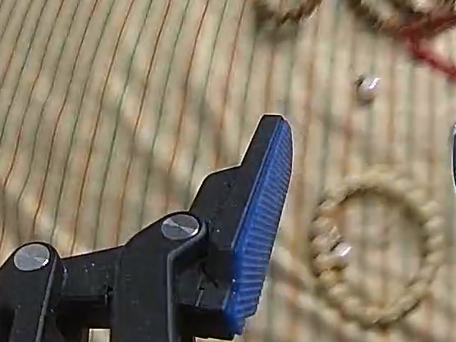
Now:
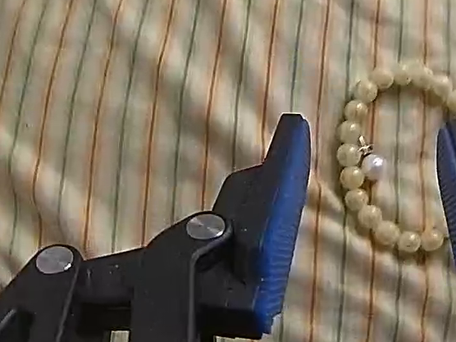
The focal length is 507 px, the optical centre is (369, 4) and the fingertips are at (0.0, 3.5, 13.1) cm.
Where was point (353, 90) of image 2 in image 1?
[326, 193]
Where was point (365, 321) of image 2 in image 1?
out of view
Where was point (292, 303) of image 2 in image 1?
out of view
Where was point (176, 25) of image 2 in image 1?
[183, 139]
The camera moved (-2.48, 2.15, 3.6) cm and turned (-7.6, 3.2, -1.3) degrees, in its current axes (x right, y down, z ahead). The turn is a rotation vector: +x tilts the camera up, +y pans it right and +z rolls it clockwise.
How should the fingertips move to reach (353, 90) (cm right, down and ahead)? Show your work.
In image 1: (326, 193)
Lens distortion: significant, but it mostly cancels in the depth
Corrected for the turn = (326, 193) rotated by (7.6, -3.2, 1.3) degrees = (296, 119)
Shift in x = 296 - 353 = -57 px
Pixels from centre = 296 - 369 = -73 px
Depth = (focal length * move right - pixels from centre * move ahead) / shift = (507 * (-2.48) - (-73) * 3.6) / (-57) = (-1257.36 - (-262.8)) / (-57) = -994.56 / (-57) = 17.4 cm
Right of the camera = (x - centre x) * depth / focal length = (353 - 369) * 17.4 / 507 = -0.5 cm
Down from the camera = (y - centre y) * depth / focal length = (90 - 4) * 17.4 / 507 = 3.0 cm
Offset = (right, down, depth) - fingertips = (-0.5, 3.0, 17.4) - (0.0, 3.5, 13.1) = (-0.5, -0.5, 4.3) cm
Is that point where the fingertips would close? no
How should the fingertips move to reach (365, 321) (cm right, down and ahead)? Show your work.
In image 1: out of view, so can't triangulate
Depth ~ 13.8 cm
Right of the camera ~ -0.1 cm
Down from the camera ~ 10.1 cm
Offset = (right, down, depth) - fingertips = (-0.1, 10.1, 13.8) - (0.0, 3.5, 13.1) = (-0.1, 6.6, 0.7) cm
Is that point where the fingertips would close? no
